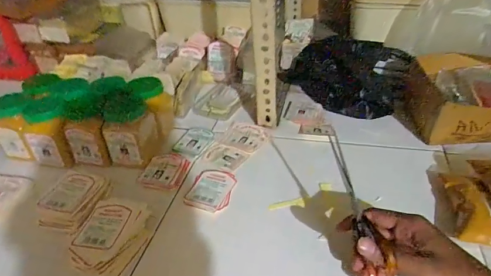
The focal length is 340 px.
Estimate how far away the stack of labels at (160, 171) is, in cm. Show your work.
Opposite edges: (141, 172), (187, 172)
Actual span: about 7.3 cm
Span in pixels = 187 - 141 = 46 px
Distance from the camera = focal length * actual span / span in pixels = 340 * 7.3 / 46 = 54.0 cm
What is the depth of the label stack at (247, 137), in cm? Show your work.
Opposite edges: (226, 129), (263, 143)
Actual span: about 7.1 cm
Span in pixels = sqrt((263 - 226)^2 + (143 - 129)^2) = 40 px
Distance from the camera = focal length * actual span / span in pixels = 340 * 7.1 / 40 = 60.4 cm
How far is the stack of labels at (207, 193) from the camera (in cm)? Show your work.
Opposite edges: (217, 169), (202, 209)
Actual span: about 6.4 cm
Span in pixels = sqrt((217 - 202)^2 + (209 - 169)^2) = 43 px
Distance from the camera = focal length * actual span / span in pixels = 340 * 6.4 / 43 = 50.6 cm
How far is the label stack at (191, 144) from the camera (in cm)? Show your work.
Opposite edges: (207, 129), (182, 154)
Actual span: about 6.2 cm
Span in pixels = sqrt((207 - 182)^2 + (154 - 129)^2) = 35 px
Distance from the camera = focal length * actual span / span in pixels = 340 * 6.2 / 35 = 60.2 cm
